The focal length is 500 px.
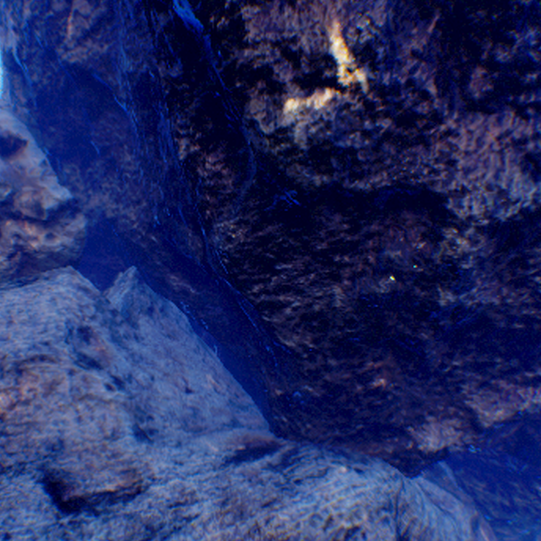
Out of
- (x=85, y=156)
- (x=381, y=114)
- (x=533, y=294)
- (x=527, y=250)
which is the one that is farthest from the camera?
(x=85, y=156)

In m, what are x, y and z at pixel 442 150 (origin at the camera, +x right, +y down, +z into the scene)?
(0.88, -0.63, 2.79)

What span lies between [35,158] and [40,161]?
0.08 m

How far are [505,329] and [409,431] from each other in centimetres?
115

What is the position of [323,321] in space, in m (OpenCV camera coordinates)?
(0.34, 0.35, 3.47)

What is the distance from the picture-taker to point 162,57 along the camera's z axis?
9.32 ft

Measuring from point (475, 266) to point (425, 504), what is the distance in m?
2.59

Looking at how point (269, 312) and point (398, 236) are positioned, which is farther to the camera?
point (269, 312)

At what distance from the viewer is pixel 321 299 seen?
11.1 ft

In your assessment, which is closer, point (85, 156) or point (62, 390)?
point (62, 390)

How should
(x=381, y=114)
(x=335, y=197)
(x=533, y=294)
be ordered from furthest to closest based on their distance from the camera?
(x=533, y=294)
(x=335, y=197)
(x=381, y=114)

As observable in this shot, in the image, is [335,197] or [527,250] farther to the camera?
[527,250]

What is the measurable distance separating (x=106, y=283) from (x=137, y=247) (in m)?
1.53

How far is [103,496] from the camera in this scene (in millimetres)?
3000

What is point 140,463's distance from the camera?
3382 mm

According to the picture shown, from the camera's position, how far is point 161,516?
3.02 metres

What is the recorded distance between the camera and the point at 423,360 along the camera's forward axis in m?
3.63

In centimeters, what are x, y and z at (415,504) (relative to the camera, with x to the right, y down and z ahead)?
(119, 195, 432)

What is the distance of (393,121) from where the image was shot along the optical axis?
2.72 meters

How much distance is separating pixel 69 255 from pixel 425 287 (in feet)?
10.5

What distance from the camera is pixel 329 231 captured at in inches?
120

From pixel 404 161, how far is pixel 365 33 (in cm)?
71

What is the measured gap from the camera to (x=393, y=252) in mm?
3172
